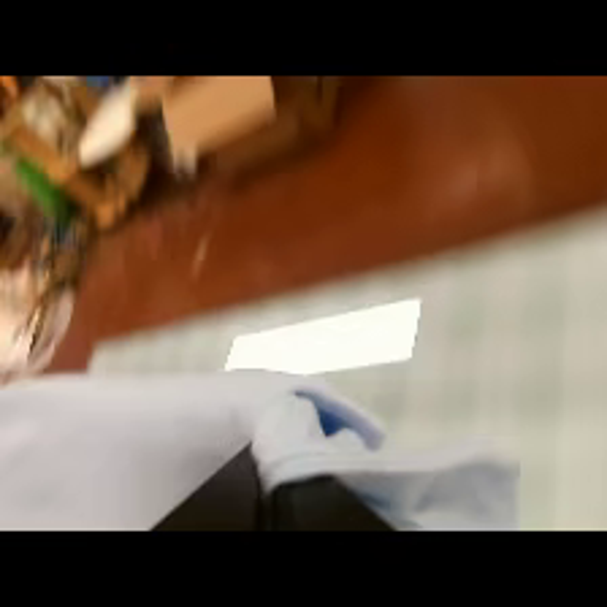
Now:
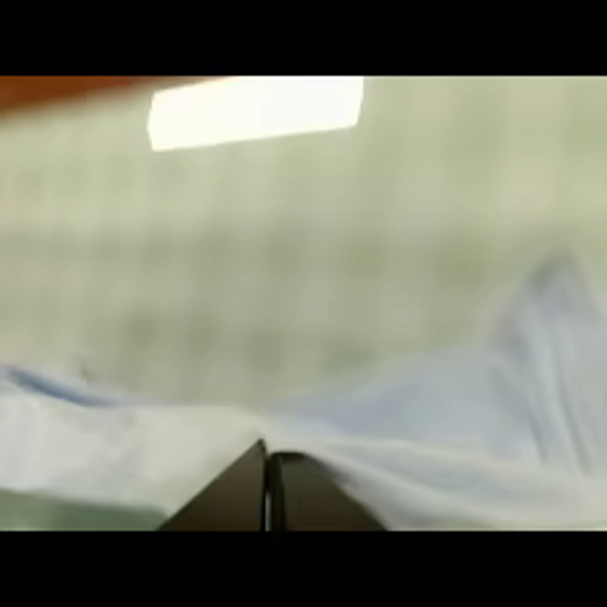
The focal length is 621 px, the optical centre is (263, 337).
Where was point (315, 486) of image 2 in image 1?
on the gripper
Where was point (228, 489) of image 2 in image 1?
on the gripper
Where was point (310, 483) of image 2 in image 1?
on the gripper
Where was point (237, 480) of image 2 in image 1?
on the gripper
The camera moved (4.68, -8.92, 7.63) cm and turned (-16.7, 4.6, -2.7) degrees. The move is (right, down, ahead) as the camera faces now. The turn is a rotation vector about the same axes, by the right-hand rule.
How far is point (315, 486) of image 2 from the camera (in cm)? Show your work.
In image 1: it moves with the camera, so can't triangulate
Depth by eye ≈ 15.6 cm
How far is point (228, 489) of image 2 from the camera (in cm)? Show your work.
In image 1: it moves with the camera, so can't triangulate
Depth by eye ≈ 15.4 cm
